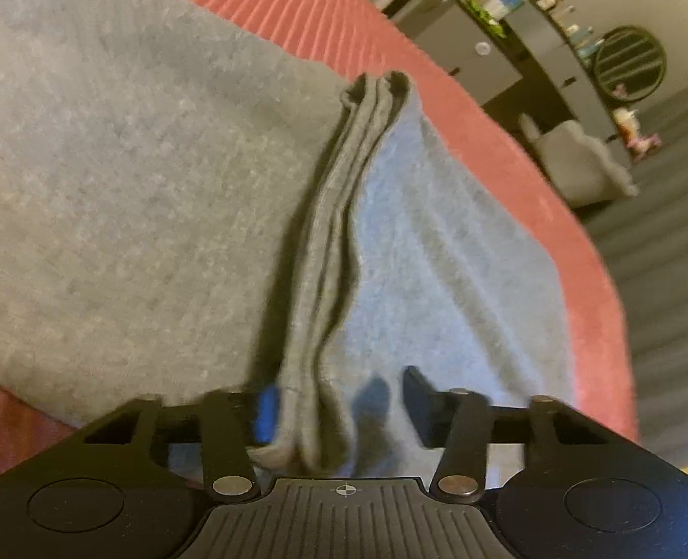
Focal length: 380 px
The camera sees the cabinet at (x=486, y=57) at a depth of 47.1 in.
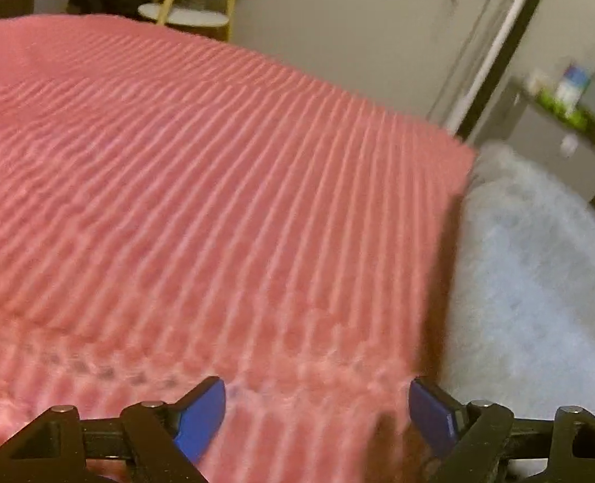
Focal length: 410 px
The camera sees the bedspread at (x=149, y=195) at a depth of 9.5 in.
